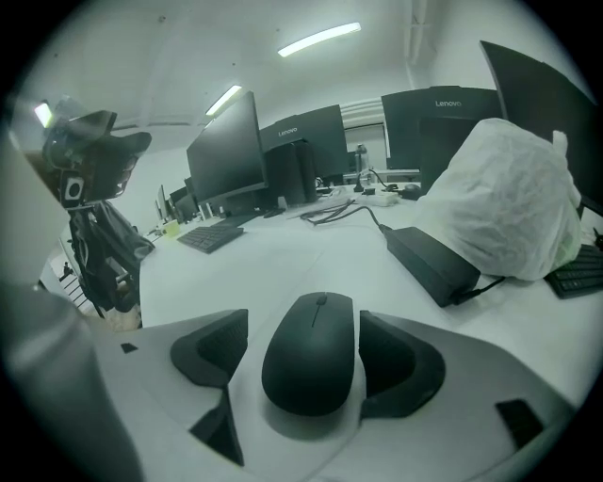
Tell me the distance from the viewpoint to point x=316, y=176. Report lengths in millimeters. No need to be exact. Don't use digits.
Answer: Six hundred seventy-three millimetres.
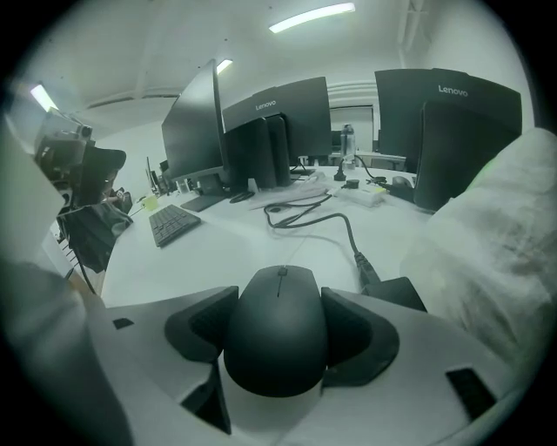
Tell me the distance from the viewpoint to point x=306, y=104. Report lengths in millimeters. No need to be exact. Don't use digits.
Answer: Four hundred four millimetres.
